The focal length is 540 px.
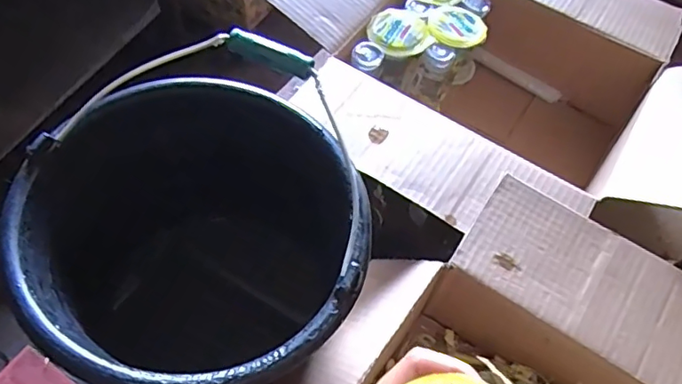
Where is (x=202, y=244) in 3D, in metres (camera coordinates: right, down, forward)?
(-0.149, 0.057, 0.585)

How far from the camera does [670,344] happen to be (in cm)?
48.1

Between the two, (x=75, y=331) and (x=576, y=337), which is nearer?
(x=75, y=331)

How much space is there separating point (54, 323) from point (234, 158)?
243 millimetres

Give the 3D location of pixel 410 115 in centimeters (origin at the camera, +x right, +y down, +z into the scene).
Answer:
(7.7, -8.5, 60.5)

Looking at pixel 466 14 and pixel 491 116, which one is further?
pixel 491 116

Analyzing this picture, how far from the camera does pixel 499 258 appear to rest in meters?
0.514

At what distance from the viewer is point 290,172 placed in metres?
0.603

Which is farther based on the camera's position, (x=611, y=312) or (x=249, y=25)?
(x=249, y=25)

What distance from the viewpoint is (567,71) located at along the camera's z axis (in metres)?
0.779

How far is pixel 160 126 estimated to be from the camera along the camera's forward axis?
1.620 feet

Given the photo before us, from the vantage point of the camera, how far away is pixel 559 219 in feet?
1.751

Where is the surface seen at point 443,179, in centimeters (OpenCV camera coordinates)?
(10.5, -1.3, 56.1)

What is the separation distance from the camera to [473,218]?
539 millimetres

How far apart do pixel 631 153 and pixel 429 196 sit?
0.768ft

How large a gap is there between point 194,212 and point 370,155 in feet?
0.635

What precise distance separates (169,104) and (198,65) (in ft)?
0.148

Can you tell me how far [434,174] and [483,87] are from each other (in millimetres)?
293

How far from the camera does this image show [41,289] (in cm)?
39.9

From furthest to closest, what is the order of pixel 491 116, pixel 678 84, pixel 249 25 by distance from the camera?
pixel 249 25
pixel 491 116
pixel 678 84

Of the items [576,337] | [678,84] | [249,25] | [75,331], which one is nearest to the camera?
[75,331]

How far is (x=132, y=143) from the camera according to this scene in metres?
0.485

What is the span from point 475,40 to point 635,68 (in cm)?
23.8
